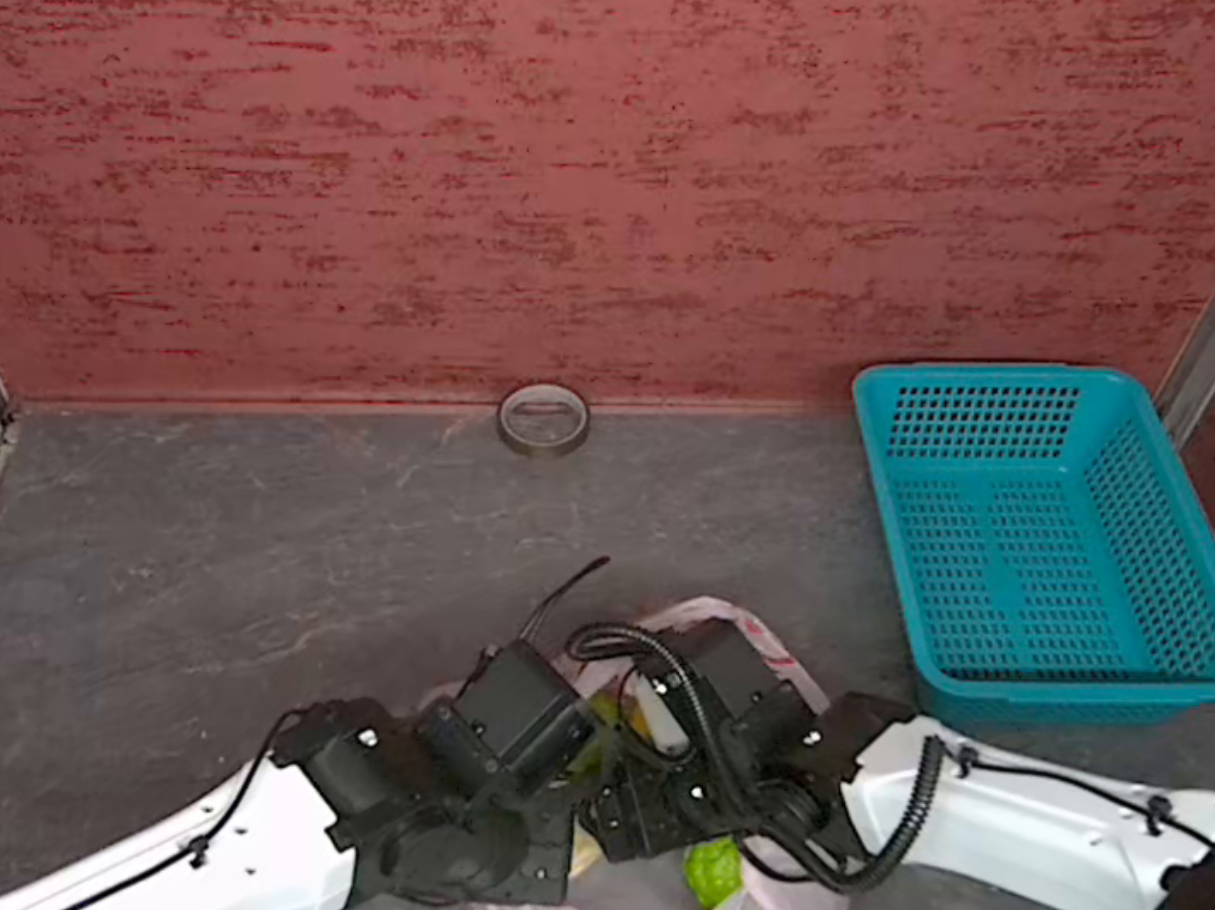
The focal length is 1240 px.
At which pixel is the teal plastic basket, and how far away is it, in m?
(1056, 558), 1.130 m
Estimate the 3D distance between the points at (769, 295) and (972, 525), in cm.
28.7
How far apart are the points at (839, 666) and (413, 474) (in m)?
0.433
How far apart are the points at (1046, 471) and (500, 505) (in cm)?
52.1
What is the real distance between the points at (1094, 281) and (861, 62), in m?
0.346
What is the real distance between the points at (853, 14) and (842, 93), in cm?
6.6
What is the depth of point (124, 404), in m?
1.258
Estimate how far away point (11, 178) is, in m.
1.070
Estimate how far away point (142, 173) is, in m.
1.062
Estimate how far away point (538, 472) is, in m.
1.204
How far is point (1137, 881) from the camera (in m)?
0.511
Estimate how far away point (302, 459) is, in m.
1.205
